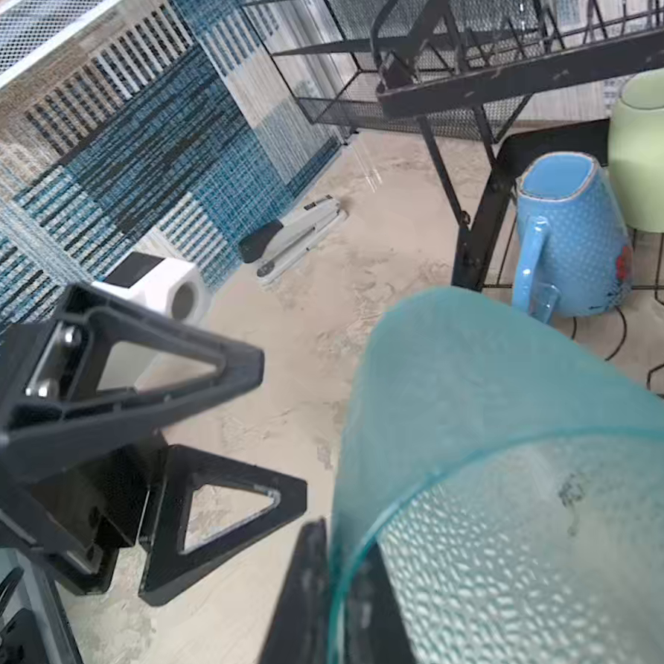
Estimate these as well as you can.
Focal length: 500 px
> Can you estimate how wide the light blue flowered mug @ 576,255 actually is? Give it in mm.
79
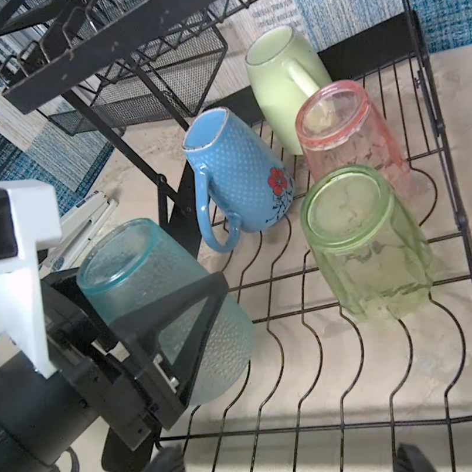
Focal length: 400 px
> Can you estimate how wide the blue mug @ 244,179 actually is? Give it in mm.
83
